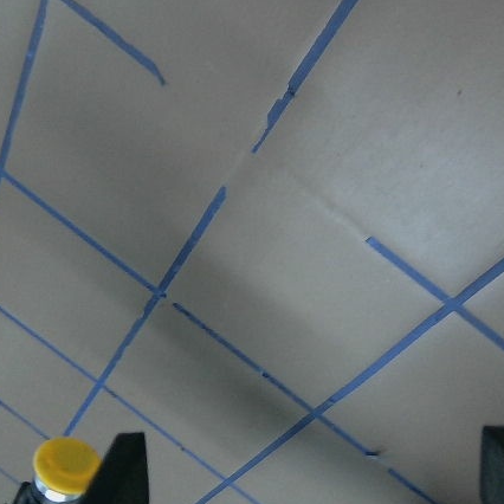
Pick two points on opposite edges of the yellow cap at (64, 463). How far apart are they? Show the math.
Actual size ≈ 4.2 cm
Opposite edges: (52, 489), (77, 439)
Apparent size = √((77 − 52)² + (489 − 439)²) = 56 px
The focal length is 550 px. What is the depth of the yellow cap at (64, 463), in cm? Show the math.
Depth = focal length × actual size / apparent size = 550 × 4.2 / 56 = 41.2 cm
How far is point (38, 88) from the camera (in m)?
0.57
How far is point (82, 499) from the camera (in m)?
0.11
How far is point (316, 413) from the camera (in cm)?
67.0
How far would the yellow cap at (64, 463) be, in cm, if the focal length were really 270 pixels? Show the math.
Depth = focal length × actual size / apparent size = 270 × 4.2 / 56 = 20.2 cm
